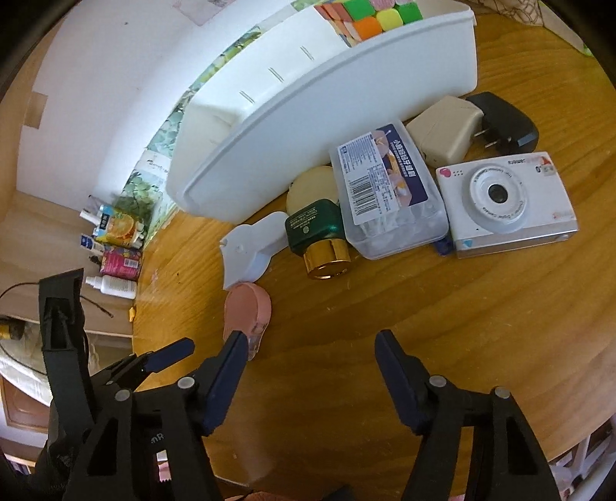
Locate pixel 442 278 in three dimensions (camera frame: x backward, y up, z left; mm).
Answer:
(-129, -3, -79)

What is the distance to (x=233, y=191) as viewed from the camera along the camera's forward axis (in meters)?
0.187

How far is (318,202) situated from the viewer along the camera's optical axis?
14.4 cm

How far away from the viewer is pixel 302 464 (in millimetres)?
151

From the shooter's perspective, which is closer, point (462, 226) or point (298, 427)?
point (462, 226)

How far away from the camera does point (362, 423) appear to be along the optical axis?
0.446 ft

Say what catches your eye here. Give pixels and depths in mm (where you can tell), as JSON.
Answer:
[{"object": "clear labelled box", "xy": [385, 189]}, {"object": "white bin", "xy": [308, 127], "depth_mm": 148}, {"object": "gold cap", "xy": [317, 240], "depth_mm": 144}]

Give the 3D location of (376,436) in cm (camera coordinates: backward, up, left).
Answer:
(-12.8, -11.0, -4.4)

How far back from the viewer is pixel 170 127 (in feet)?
1.041

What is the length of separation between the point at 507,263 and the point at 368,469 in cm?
16.7

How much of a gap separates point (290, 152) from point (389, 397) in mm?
188

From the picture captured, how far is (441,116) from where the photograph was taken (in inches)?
4.70

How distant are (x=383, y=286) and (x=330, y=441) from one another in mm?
121

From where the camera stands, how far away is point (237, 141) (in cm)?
14.1

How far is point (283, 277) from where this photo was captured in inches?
7.74

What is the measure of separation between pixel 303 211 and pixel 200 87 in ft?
1.125

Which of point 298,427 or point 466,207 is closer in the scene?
point 466,207

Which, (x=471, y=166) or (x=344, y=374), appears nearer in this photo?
(x=471, y=166)
